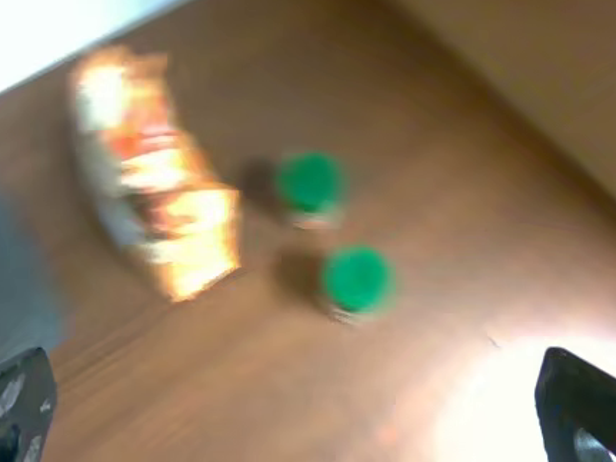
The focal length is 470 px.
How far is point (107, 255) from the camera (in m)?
0.553
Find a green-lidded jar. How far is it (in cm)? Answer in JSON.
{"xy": [356, 278], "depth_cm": 45.8}
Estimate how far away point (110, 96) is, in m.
0.441
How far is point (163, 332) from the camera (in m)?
0.517
